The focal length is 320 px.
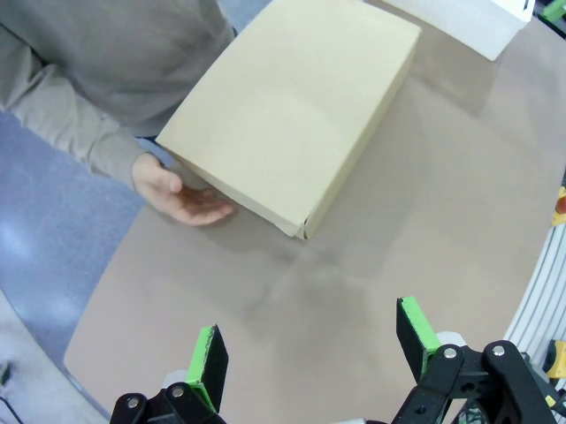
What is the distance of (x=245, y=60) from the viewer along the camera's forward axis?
0.388m

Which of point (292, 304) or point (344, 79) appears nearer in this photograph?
point (344, 79)

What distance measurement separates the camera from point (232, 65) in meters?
0.389

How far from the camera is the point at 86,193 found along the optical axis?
155.8 centimetres

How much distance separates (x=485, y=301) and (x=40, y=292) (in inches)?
82.96

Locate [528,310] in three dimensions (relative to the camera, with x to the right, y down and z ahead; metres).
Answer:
(0.515, 0.197, 0.521)

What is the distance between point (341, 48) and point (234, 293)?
37.2 cm

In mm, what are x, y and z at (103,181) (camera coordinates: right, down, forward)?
(-990, -196, 1554)

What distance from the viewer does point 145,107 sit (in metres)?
0.560

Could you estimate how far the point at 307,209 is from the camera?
34.4 cm

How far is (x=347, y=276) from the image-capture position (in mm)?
443

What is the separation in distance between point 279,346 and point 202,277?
0.150 m

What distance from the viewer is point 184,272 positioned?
467 millimetres

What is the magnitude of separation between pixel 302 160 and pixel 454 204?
0.850 feet

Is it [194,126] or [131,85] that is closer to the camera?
[194,126]

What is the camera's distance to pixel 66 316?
4.730ft
